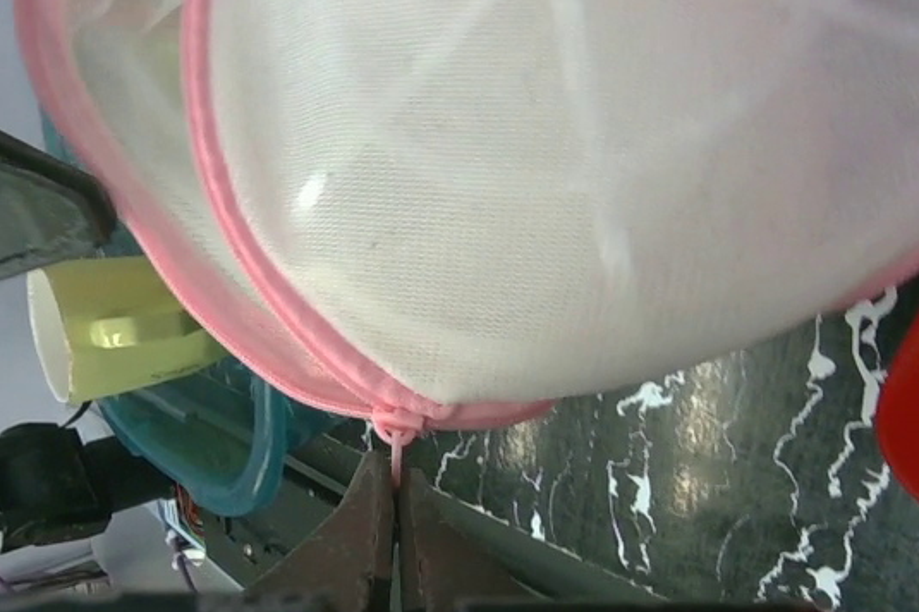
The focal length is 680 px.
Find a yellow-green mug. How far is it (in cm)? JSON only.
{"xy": [114, 332], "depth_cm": 34.8}
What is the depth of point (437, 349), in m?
0.12
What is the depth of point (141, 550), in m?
0.71
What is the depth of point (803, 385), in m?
0.20
